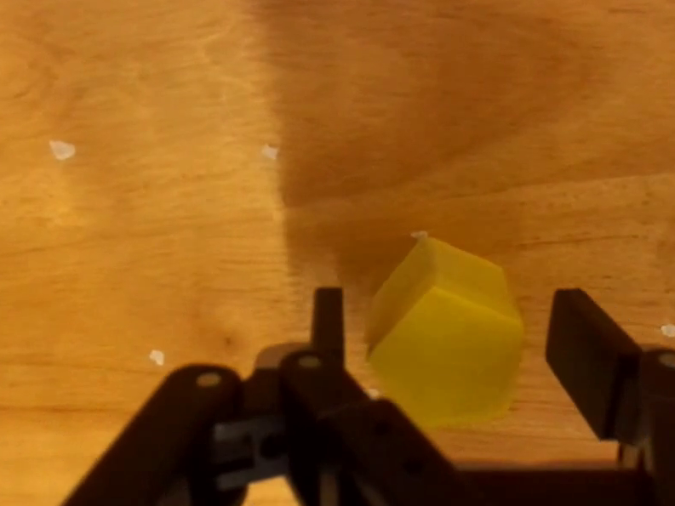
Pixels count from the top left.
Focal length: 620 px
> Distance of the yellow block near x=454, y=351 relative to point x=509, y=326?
The distance is about 1.4 cm.
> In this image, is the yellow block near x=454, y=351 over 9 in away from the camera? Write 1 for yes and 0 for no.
0
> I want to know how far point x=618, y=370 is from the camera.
Maybe 12.9 cm.
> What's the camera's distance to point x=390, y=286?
Maybe 17.2 cm.
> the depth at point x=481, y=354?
Point x=481, y=354 sits about 14.6 cm away.
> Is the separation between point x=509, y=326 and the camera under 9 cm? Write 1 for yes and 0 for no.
0
